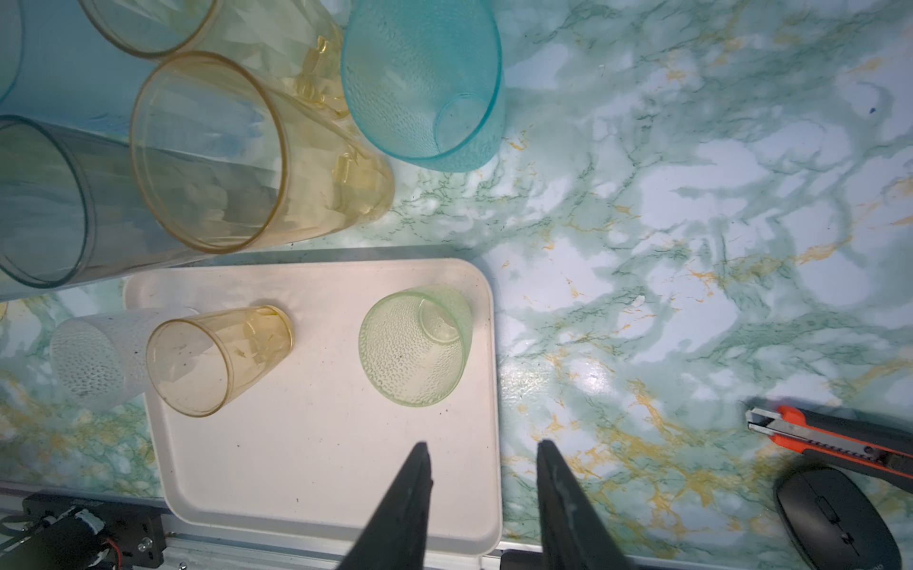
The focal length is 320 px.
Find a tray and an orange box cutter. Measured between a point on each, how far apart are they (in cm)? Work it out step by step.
Tray: pixel (290, 464), depth ~ 33.5 cm
Orange box cutter: pixel (848, 438), depth ~ 23.7 cm
Offset in the image plane ~ 47.9 cm
Depth offset = 33.5 - 23.7 = 9.8 cm
Straight-line distance = sqrt(offset in the image plane**2 + depth offset**2) = sqrt(47.9**2 + 9.8**2) = 48.9 cm
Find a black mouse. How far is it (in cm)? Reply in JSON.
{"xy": [841, 537], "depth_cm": 23.5}
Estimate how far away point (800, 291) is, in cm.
24.0
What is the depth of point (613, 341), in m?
0.267
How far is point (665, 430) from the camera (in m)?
0.271
